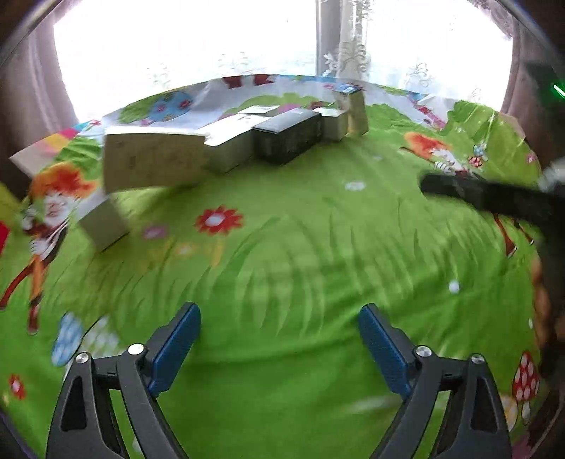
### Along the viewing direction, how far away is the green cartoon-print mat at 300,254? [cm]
Somewhere near 14.7 cm.

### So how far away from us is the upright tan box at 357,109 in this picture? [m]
That's 0.237 m.

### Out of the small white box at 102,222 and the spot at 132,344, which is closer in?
Looks like the spot at 132,344.

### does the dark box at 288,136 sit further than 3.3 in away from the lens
Yes

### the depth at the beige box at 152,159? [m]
About 0.148 m.

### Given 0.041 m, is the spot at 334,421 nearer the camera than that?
No

